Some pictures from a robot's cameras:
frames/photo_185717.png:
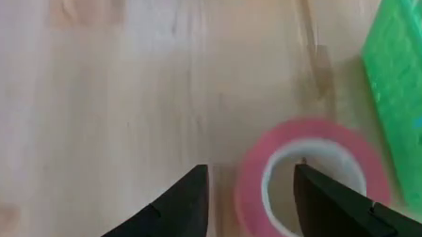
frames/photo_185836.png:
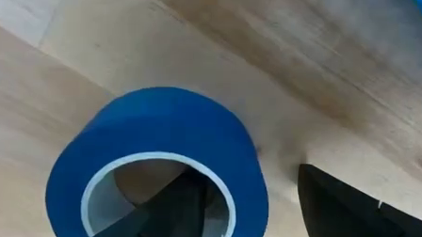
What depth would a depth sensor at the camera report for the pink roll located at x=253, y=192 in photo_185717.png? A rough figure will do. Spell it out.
Twelve centimetres.

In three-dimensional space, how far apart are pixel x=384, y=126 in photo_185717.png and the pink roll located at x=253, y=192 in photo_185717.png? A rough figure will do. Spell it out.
Eight centimetres.

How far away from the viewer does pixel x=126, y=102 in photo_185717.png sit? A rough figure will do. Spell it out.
Sixteen centimetres.

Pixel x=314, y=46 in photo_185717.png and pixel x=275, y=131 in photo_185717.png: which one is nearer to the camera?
Pixel x=275, y=131 in photo_185717.png.

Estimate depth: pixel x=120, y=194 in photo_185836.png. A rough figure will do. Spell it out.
Ten centimetres.

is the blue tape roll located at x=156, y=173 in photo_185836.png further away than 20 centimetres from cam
No.

